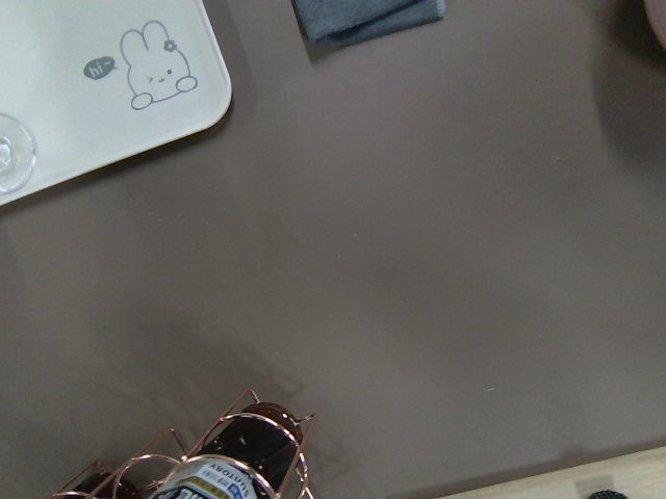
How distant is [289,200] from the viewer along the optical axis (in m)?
0.410

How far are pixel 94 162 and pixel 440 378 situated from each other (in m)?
0.355

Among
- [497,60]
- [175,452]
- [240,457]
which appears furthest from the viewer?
[175,452]

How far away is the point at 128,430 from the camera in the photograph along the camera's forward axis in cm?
44.5

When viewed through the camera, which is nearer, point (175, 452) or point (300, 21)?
point (300, 21)

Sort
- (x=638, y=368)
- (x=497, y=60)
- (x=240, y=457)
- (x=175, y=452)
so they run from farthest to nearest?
1. (x=175, y=452)
2. (x=638, y=368)
3. (x=497, y=60)
4. (x=240, y=457)

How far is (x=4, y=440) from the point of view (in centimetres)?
45.2

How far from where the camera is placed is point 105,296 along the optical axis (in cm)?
42.9

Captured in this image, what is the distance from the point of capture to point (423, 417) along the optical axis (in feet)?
1.409

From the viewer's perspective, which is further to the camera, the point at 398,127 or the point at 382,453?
the point at 382,453

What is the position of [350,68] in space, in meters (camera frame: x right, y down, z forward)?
(0.013, -0.147, 0.394)

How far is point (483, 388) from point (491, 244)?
12.7cm

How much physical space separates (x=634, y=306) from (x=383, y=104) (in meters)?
0.272

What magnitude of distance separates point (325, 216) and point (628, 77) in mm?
268

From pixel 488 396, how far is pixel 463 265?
120mm

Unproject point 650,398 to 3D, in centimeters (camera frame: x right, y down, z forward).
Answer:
(27.5, 13.1, 41.7)

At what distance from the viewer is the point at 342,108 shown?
39.8 cm

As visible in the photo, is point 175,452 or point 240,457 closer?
point 240,457

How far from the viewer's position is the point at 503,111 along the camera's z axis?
1.287 ft

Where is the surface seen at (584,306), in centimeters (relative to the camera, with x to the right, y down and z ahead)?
(21.3, 5.0, 40.9)

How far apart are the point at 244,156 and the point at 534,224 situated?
250 mm

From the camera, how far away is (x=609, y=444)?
1.389 ft

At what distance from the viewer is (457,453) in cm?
43.2
